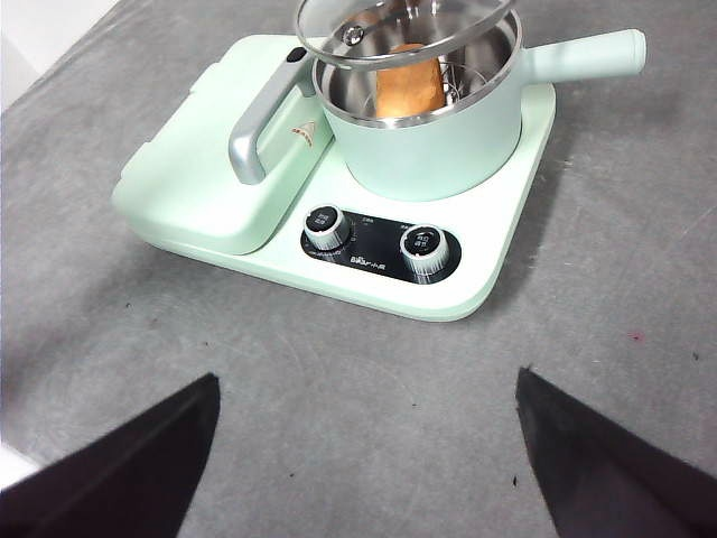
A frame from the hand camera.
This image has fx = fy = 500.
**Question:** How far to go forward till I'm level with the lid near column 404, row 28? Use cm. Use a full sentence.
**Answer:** Looking down the gripper's axis, the fingertips are behind the lid near column 404, row 28 by 34.8 cm.

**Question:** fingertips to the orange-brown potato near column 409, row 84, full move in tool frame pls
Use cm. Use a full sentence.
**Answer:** It's 3.0 cm right, 6.3 cm up and 28.2 cm forward in the gripper's frame.

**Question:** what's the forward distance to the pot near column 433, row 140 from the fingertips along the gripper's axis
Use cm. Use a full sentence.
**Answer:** To be level with the pot near column 433, row 140, the gripper must still advance 25.5 cm.

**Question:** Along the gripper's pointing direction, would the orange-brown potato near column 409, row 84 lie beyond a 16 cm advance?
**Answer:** yes

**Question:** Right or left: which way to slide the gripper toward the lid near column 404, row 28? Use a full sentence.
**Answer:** The lid near column 404, row 28 lies to the gripper's right.

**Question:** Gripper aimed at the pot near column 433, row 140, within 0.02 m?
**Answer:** no

